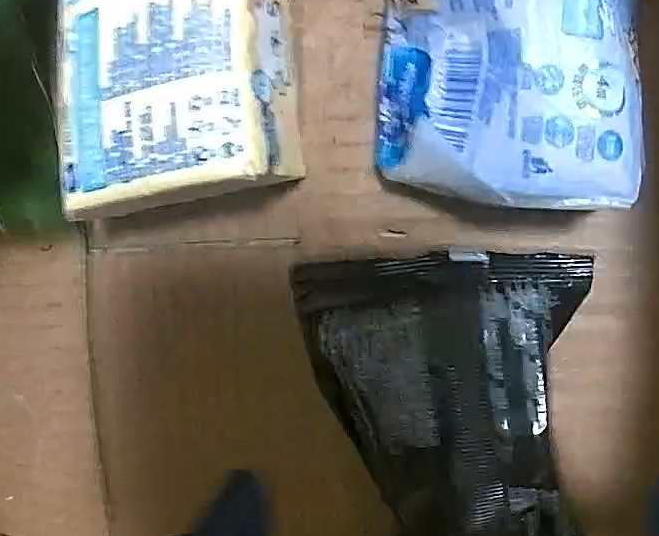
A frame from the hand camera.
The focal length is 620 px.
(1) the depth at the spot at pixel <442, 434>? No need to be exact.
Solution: 146 mm
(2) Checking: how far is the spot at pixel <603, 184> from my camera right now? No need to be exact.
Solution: 125 mm
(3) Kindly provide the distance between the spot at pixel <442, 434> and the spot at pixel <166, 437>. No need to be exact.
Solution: 100 mm
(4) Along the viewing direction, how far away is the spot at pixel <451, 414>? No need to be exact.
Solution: 146 mm
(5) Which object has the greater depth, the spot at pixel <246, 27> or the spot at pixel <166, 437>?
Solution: the spot at pixel <166, 437>
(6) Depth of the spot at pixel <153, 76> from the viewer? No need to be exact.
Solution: 146 mm
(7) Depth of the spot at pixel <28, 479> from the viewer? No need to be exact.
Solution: 218 mm
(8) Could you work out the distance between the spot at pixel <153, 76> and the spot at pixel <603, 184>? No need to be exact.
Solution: 110 mm
